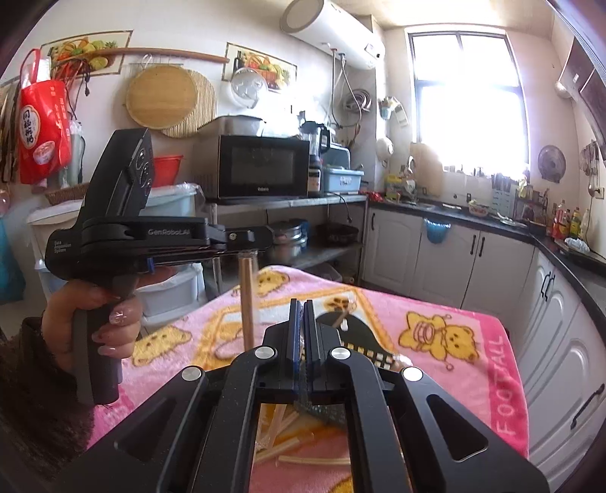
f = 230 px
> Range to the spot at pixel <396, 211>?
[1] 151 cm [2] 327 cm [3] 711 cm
[1]
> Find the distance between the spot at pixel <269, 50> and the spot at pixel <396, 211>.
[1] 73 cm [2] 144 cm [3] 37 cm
[2]
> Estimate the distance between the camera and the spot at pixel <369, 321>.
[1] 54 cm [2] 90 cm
[1]
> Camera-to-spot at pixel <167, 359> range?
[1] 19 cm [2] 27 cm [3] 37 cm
[3]
